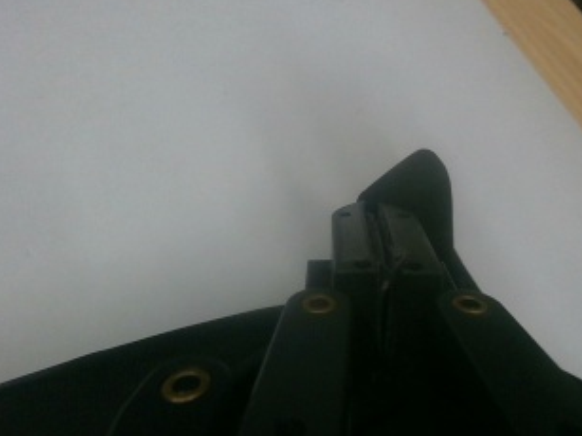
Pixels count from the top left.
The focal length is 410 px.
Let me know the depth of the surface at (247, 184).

About 17.4 centimetres

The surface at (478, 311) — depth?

About 6.9 centimetres

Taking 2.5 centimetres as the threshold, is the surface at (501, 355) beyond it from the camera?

Yes

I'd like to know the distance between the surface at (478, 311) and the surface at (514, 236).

About 12.5 centimetres

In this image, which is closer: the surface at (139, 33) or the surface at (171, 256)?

The surface at (171, 256)

